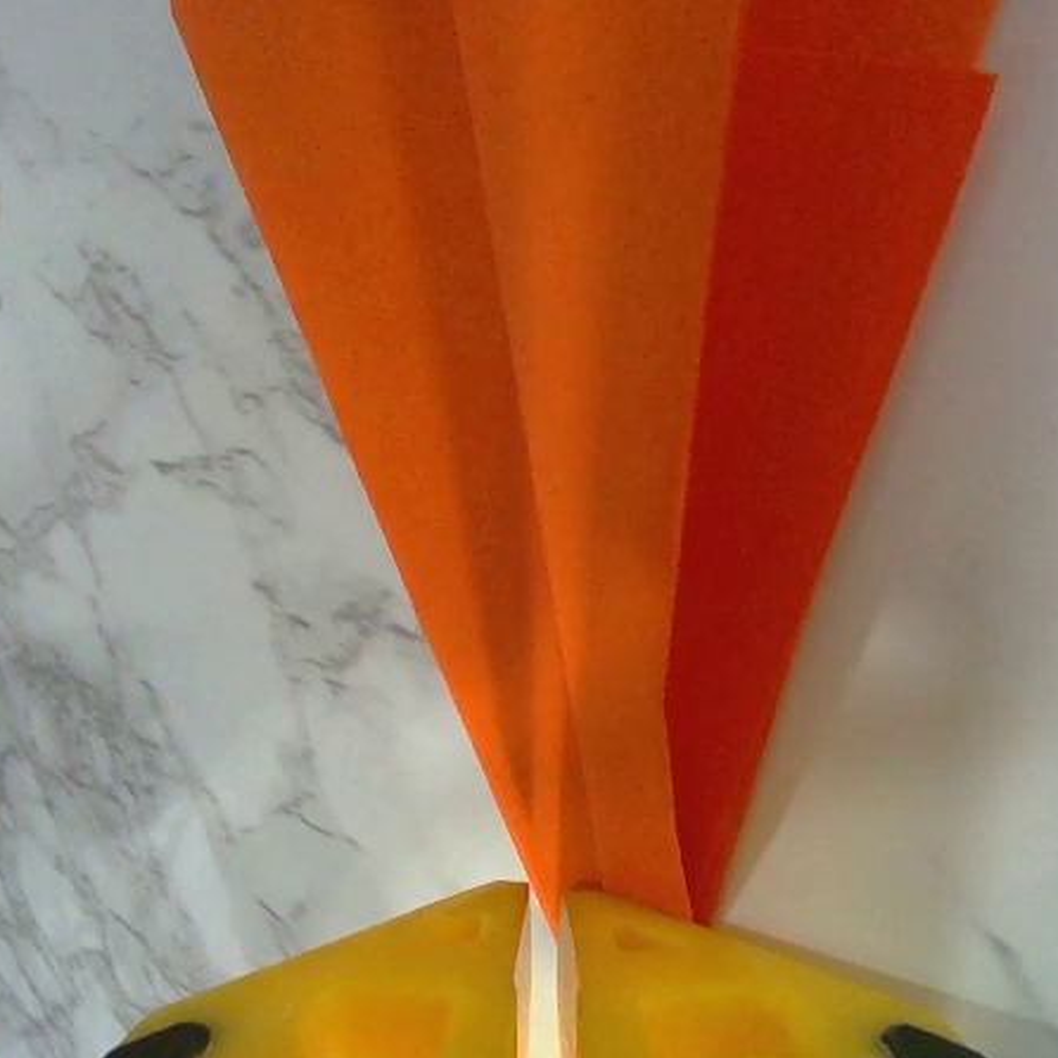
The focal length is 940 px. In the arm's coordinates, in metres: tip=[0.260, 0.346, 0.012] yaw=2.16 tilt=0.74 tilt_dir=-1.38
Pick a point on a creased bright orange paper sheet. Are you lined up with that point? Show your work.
Creased bright orange paper sheet: pixel (845, 150)
Where the gripper would land, going straight down: (569, 925)
Error right in the picture: about 0.027 m
Error up in the picture: about 0.069 m
Picture right, in the arm's axes = (cos(yaw), sin(yaw)) = (cos(2.16), sin(2.16)) = (-0.556, 0.831)
Picture up, in the arm's axes = (-sin(yaw), cos(yaw)) = (-0.831, -0.556)
Move = error right * picture right + error up * picture up = 0.027 * (-0.556, 0.831) + 0.069 * (-0.831, -0.556) = (-0.072, -0.016) m
Goal = tip + move = (0.260, 0.346) + (-0.072, -0.016) = (0.188, 0.330) m
Distance to move = sqrt((-0.072)^2 + (-0.016)^2) = 0.074 m
Lined up (within 0.02 m)? 0.074 >= 0.02, so no
